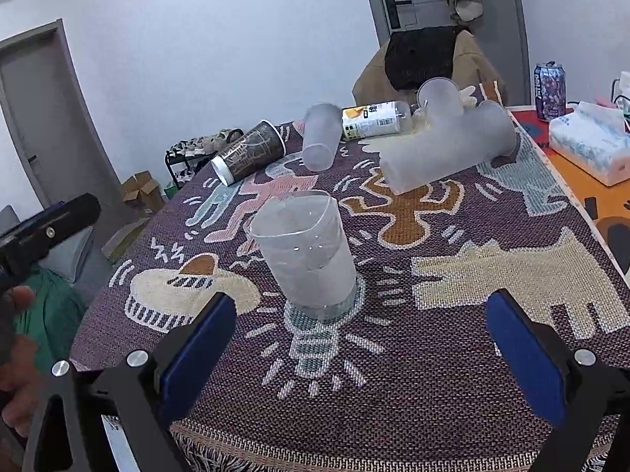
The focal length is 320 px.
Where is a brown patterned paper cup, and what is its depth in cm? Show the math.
Pixel: (249, 153)
Endpoints: (219, 179), (280, 132)
Apparent span = √((280 - 219)² + (179 - 132)²) = 77 px
Physical span ≈ 14.9 cm
Distance from the camera = focal length × physical span / apparent span = 320 × 14.9 / 77 = 61.9 cm
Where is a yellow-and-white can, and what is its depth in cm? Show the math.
Pixel: (375, 119)
Endpoints: (342, 125), (411, 115)
Apparent span = √((411 - 342)² + (125 - 115)²) = 70 px
Physical span ≈ 13.5 cm
Distance from the camera = focal length × physical span / apparent span = 320 × 13.5 / 70 = 61.7 cm
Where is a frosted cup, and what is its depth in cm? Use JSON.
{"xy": [450, 153], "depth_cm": 40.3}
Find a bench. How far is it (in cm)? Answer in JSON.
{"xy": [463, 364], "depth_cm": 20.7}
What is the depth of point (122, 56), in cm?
175.2
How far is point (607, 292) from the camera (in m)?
0.202
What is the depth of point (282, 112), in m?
1.990
